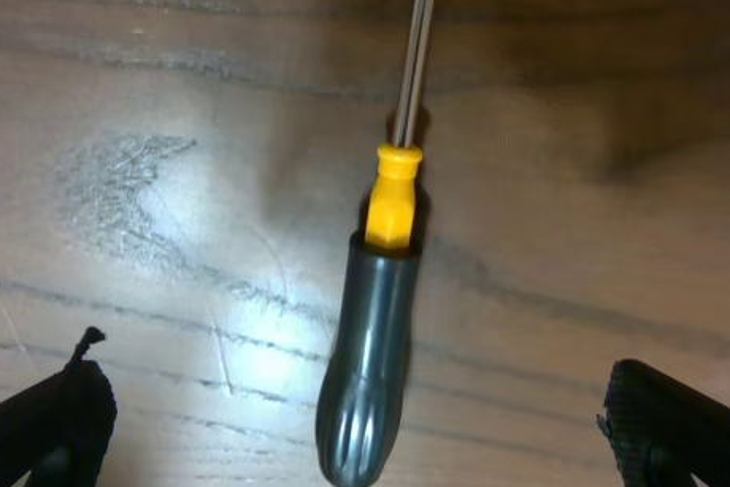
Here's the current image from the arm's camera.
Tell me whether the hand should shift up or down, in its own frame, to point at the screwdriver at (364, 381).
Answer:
down
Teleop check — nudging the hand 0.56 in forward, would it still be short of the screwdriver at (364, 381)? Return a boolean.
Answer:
true
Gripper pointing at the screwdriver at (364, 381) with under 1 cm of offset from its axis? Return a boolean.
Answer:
false
